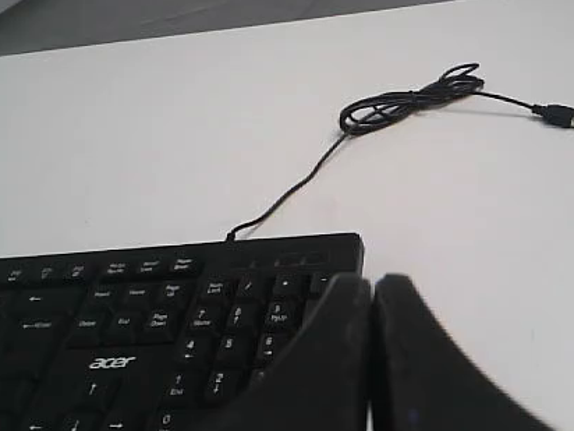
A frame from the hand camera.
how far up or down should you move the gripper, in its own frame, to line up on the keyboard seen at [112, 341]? Down: 12.5 centimeters.
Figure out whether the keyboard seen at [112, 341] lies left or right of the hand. Left.
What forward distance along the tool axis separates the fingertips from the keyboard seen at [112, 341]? 18.8 centimeters.
